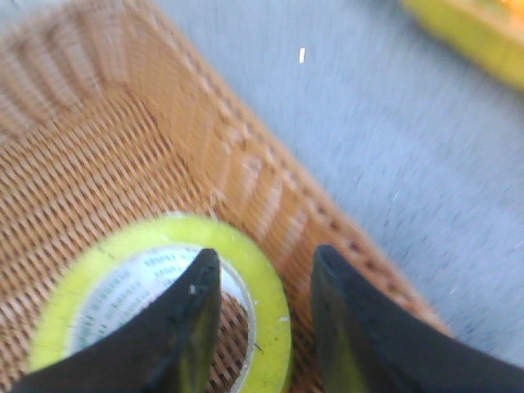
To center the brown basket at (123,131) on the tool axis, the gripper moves 9.9 cm to the left and 0.1 cm up.
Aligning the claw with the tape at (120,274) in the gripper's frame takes 6.6 cm to the left and 3.8 cm down.
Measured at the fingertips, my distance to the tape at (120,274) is 10.3 cm.
